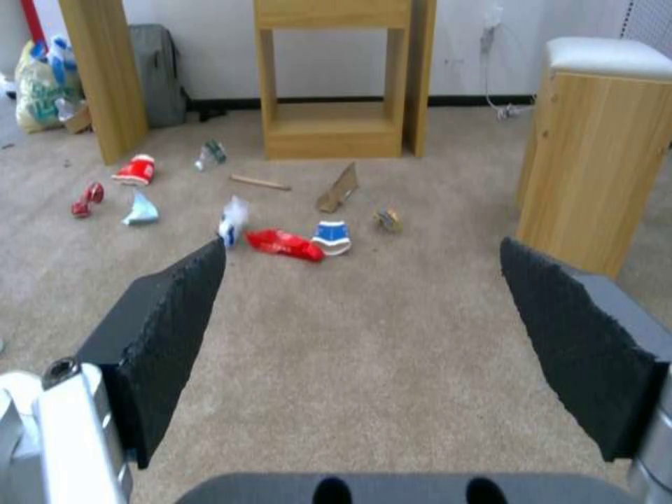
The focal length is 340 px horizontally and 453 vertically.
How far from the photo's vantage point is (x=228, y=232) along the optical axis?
0.959 meters

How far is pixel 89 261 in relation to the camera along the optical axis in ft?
3.075

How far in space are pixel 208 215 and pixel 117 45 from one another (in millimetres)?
878

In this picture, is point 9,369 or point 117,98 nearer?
point 9,369

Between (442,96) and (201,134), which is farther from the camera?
(442,96)

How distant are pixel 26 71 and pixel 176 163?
974mm

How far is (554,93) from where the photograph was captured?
2.380ft

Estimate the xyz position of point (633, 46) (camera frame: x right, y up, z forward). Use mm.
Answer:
(726, 371, 802)

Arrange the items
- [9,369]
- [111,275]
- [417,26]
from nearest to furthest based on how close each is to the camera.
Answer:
[9,369] → [111,275] → [417,26]

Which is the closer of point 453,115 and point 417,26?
point 417,26

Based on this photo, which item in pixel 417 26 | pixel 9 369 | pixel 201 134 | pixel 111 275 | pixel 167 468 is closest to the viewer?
pixel 167 468

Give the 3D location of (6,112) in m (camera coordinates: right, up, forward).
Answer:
(-1.885, 0.593, 1.910)

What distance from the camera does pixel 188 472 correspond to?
54.6 centimetres

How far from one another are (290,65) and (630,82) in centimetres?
155.8

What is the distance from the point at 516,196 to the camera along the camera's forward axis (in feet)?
3.896

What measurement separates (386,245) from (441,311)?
0.249 m

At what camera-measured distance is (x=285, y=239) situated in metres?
0.941

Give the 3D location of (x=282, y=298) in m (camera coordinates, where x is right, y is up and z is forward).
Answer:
(-0.131, -0.090, 0.830)

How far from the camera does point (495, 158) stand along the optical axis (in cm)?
143.2

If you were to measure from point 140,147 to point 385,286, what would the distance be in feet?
4.264

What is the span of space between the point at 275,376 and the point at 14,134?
1.904 m

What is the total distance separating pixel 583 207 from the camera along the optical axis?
0.775 m

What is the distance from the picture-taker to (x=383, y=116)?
60.96 inches
